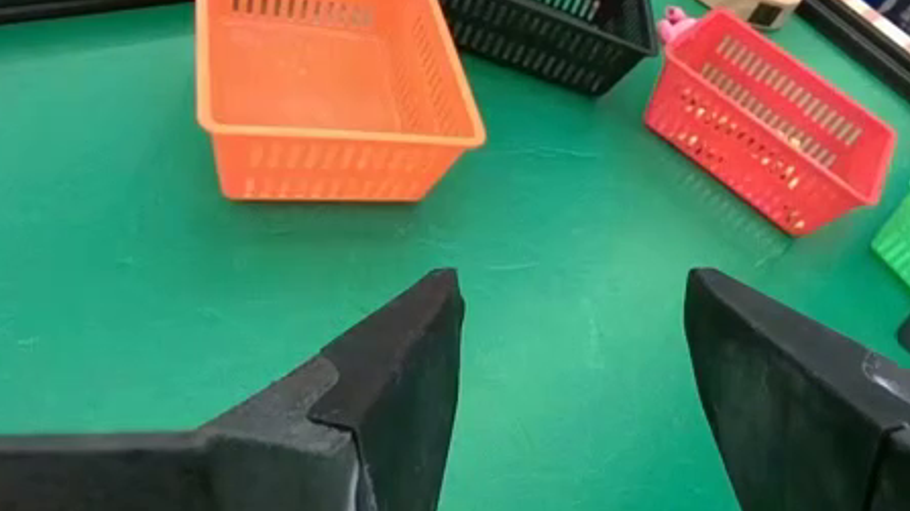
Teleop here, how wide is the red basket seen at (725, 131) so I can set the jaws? 15.1 cm
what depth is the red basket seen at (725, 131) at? 41.2 cm
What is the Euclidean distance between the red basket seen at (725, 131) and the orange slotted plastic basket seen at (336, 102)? 23.5 cm
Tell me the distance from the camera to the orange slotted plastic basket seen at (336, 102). 35.1 cm
